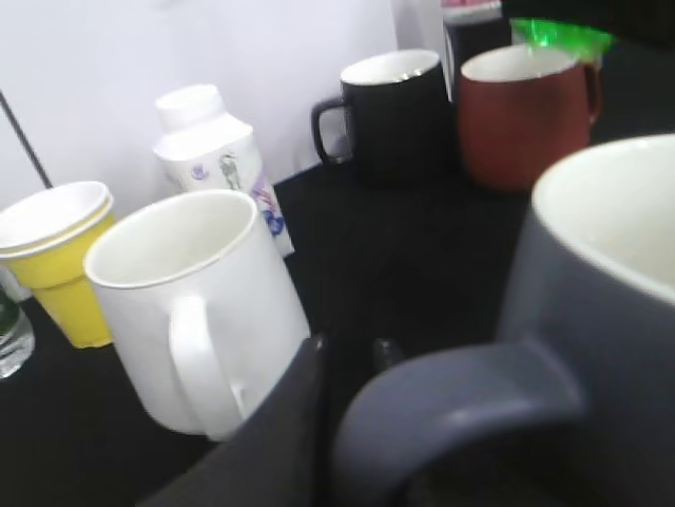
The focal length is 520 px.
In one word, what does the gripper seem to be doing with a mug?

Grasping

Depth reading at the red-brown mug near x=522, y=111 (cm)?

It's about 33.8 centimetres away.

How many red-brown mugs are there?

Just one

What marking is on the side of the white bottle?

A printed purple and blue design

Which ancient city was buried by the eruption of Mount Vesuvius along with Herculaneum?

Pompeii was buried by the eruption of Mount Vesuvius in 79 AD.

More than 90 centimetres between the camera and the point at x=110, y=81? Write 1 for yes and 0 for no.

0

